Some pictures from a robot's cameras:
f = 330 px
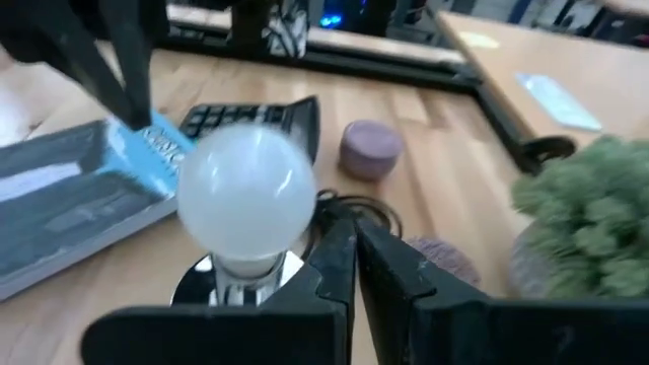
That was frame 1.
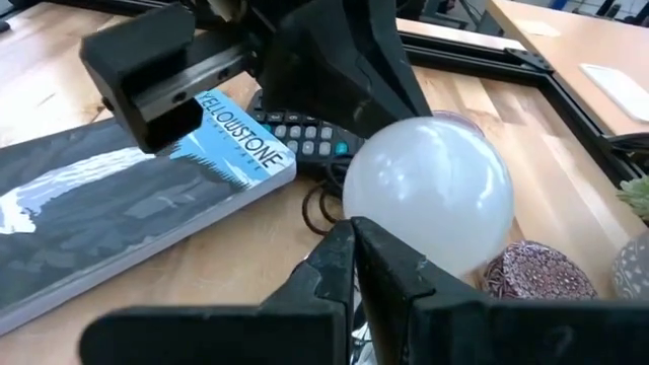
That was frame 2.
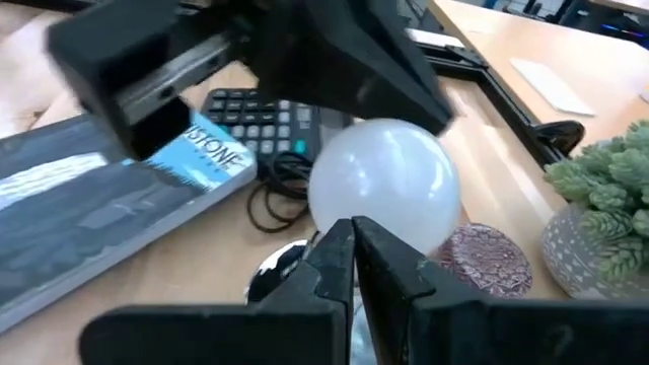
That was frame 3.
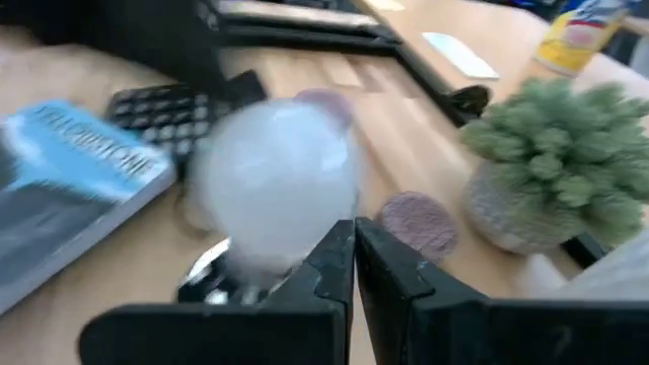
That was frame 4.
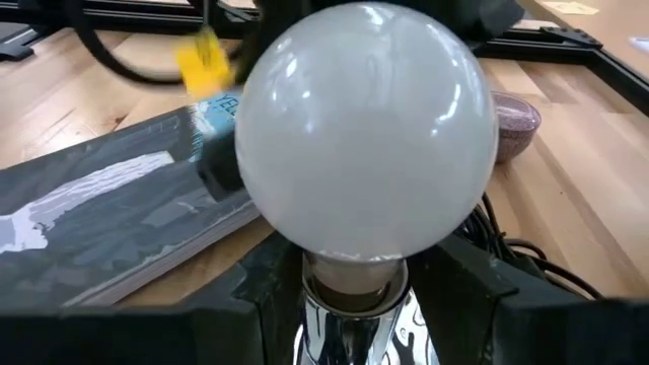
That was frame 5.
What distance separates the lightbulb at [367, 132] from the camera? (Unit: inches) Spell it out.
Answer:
Two inches
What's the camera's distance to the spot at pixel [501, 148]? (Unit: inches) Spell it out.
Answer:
Ten inches
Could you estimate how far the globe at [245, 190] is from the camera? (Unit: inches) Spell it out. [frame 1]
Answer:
Four inches
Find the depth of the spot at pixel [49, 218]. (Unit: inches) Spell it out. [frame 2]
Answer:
Eight inches
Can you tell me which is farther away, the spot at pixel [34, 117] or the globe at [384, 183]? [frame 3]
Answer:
The spot at pixel [34, 117]
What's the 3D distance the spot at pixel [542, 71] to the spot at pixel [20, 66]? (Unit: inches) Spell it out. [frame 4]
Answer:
Thirty-four inches
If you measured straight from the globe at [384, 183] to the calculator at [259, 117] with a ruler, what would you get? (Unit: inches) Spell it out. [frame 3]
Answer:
Nine inches
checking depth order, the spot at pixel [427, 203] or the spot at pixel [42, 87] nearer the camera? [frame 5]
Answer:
The spot at pixel [427, 203]
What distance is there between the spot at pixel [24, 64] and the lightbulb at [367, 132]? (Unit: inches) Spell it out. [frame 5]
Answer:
Nineteen inches
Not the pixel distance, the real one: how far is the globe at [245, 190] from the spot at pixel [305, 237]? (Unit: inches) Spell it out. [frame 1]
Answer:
Seven inches
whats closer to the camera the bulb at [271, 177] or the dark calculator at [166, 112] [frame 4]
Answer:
The bulb
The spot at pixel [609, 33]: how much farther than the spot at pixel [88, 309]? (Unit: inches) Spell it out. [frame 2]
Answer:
Twenty-three inches
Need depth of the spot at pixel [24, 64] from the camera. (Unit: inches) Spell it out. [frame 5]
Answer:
Fifteen inches
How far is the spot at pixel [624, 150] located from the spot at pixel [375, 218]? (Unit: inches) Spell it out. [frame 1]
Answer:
Seven inches
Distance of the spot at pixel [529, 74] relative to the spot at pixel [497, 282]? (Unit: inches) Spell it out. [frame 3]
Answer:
Twenty-two inches
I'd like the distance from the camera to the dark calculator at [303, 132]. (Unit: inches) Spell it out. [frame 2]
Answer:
Twelve inches
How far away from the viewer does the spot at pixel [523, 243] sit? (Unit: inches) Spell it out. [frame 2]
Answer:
Nine inches
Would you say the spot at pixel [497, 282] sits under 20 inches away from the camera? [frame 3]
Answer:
Yep
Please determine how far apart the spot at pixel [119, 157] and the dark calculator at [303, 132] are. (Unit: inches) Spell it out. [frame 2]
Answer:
Six inches
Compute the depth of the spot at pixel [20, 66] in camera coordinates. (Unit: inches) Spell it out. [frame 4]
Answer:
Thirteen inches
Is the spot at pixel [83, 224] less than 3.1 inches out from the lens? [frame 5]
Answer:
Nope
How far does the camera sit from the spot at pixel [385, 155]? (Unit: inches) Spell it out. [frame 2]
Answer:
Five inches
